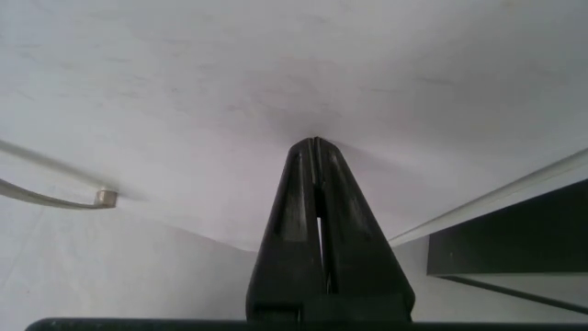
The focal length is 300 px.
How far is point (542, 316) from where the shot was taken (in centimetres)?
73.2

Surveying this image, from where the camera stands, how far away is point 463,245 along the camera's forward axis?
0.600m

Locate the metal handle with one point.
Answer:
[57, 200]

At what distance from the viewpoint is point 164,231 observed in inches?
35.15

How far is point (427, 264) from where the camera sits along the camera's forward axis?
2.570 ft

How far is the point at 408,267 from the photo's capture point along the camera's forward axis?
31.47 inches

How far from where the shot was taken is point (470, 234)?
0.580 meters
